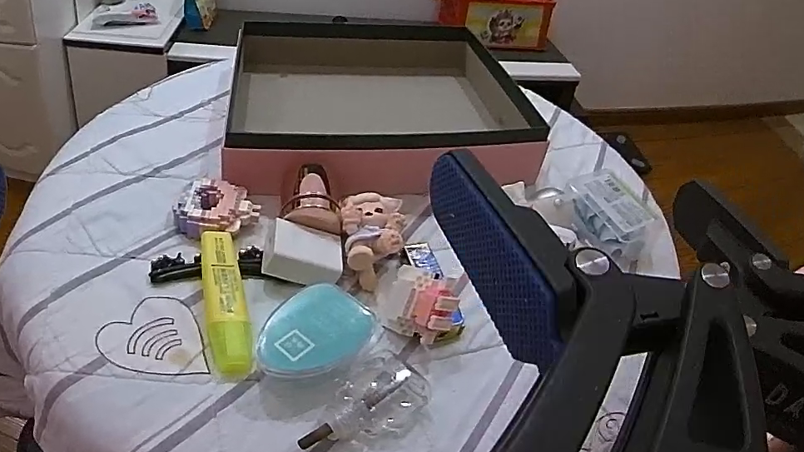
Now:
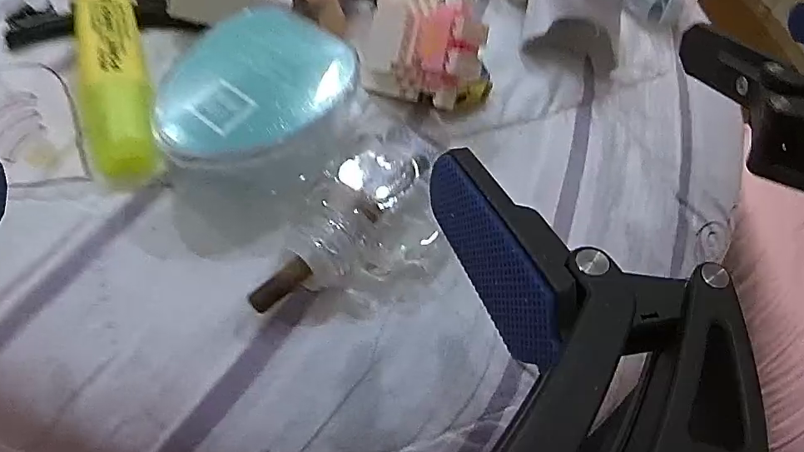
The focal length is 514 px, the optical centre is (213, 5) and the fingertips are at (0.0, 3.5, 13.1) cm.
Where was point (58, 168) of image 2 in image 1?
[191, 366]
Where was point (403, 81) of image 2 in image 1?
[404, 326]
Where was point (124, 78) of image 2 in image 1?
[236, 319]
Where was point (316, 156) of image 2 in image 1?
[345, 370]
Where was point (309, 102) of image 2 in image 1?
[345, 346]
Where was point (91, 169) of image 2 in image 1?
[211, 368]
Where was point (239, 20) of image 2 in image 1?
[309, 292]
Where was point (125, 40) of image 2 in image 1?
[236, 293]
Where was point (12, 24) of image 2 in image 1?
[155, 269]
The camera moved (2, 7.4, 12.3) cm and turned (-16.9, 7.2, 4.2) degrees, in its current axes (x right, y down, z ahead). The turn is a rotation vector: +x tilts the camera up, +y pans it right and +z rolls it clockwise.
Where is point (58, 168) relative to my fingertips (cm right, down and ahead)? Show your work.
In image 1: (191, 366)
Lens distortion: too large to triangulate
Estimated depth ≈ 16.5 cm
Right of the camera ≈ -5.3 cm
Down from the camera ≈ 5.6 cm
From the fingertips = (right, down, depth) - fingertips = (-5.3, 5.6, 16.5) - (0.0, 3.5, 13.1) = (-5.3, 2.1, 3.4) cm
Would the fingertips close on that exact spot? no
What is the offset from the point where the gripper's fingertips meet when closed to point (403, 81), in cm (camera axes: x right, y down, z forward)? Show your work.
In image 1: (404, 326)
Lens distortion: too large to triangulate
Estimated depth ≈ 17.6 cm
Right of the camera ≈ 6.9 cm
Down from the camera ≈ 2.8 cm
From the fingertips = (right, down, depth) - fingertips = (6.9, 2.8, 17.6) - (0.0, 3.5, 13.1) = (6.9, -0.7, 4.5) cm
Would the fingertips close on that exact spot? no
